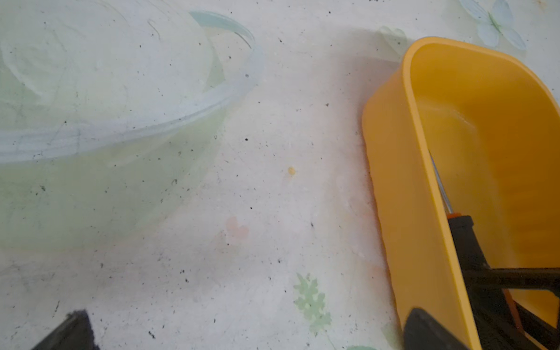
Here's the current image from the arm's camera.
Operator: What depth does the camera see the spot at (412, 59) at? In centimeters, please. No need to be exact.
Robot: 24cm
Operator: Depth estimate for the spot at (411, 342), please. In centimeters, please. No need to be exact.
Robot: 10cm
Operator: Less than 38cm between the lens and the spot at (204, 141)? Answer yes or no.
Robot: Yes
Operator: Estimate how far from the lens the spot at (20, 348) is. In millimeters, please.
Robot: 149mm
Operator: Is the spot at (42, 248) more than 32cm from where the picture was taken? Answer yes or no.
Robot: No
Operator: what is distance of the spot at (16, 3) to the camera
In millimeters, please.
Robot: 190mm
